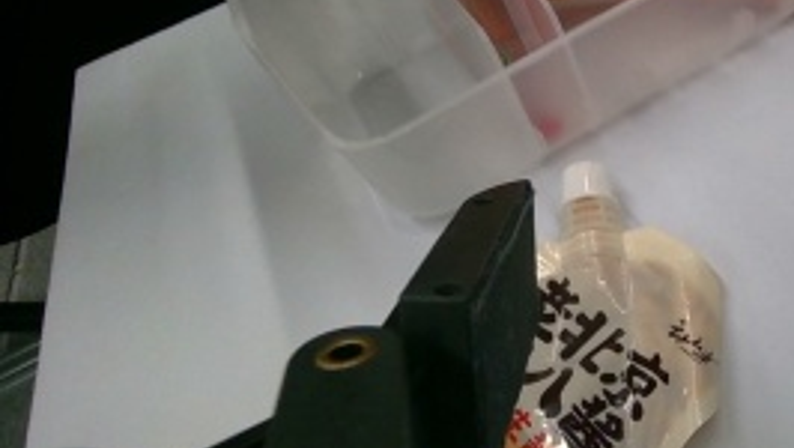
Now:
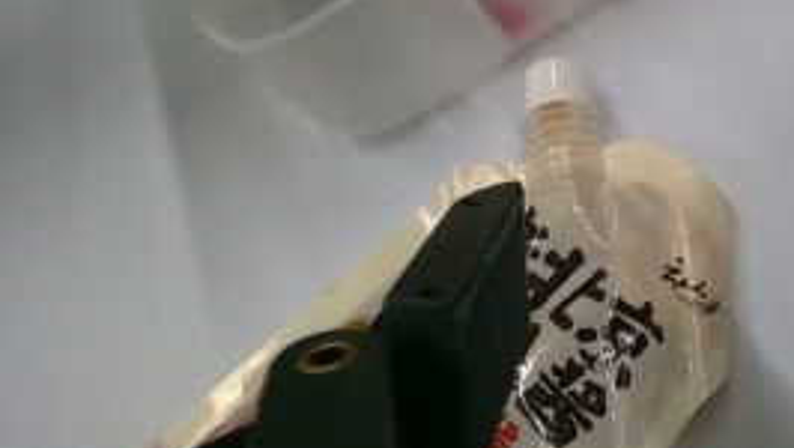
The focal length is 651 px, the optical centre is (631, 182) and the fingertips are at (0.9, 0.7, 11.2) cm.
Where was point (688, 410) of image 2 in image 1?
[686, 434]
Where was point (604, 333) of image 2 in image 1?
[622, 377]
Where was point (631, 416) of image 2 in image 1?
[643, 440]
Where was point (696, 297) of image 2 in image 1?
[695, 349]
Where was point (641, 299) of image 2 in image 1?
[652, 351]
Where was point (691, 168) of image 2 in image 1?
[692, 252]
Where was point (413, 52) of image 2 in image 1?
[473, 153]
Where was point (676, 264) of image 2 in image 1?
[679, 324]
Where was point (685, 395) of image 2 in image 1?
[684, 423]
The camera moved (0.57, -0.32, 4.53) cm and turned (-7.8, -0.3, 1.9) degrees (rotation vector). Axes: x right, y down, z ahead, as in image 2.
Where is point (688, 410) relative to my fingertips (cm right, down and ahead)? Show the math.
Match in image 1: (686, 434)
Lens distortion: small
With the camera's turn undone = (686, 434) rotated by (7.8, 0.3, -1.9) degrees = (694, 335)
Shift in y = 335 - 410 = -75 px
Pixels from centre = 335 - 182 = 153 px
Depth = (focal length * move down - pixels from centre * move ahead) / shift = (651 * (-0.32) - 153 * 4.53) / (-75) = (-208.32 - 693.09) / (-75) = -901.41 / (-75) = 12.0 cm
Right of the camera = (x - centre x) * depth / focal length = (688 - 631) * 12.0 / 651 = 1.1 cm
Down from the camera = (y - centre y) * depth / focal length = (410 - 182) * 12.0 / 651 = 4.2 cm
From the fingertips = (right, down, depth) - fingertips = (1.1, 4.2, 12.0) - (0.9, 0.7, 11.2) = (0.2, 3.5, 0.8) cm
If I closed now, would that point be between the fingertips? no
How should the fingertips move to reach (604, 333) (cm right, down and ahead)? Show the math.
Match in image 1: (622, 377)
Lens distortion: small
With the camera's turn undone = (622, 377) rotated by (7.8, 0.3, -1.9) degrees = (630, 284)
Shift in y = 284 - 333 = -49 px
Pixels from centre = 284 - 182 = 102 px
Depth = (focal length * move down - pixels from centre * move ahead) / shift = (651 * (-0.32) - 102 * 4.53) / (-49) = (-208.32 - 462.06) / (-49) = -670.38 / (-49) = 13.7 cm
Right of the camera = (x - centre x) * depth / focal length = (604 - 631) * 13.7 / 651 = -0.6 cm
Down from the camera = (y - centre y) * depth / focal length = (333 - 182) * 13.7 / 651 = 3.2 cm
From the fingertips = (right, down, depth) - fingertips = (-0.6, 3.2, 13.7) - (0.9, 0.7, 11.2) = (-1.5, 2.5, 2.5) cm
If I closed now, would that point be between the fingertips? no
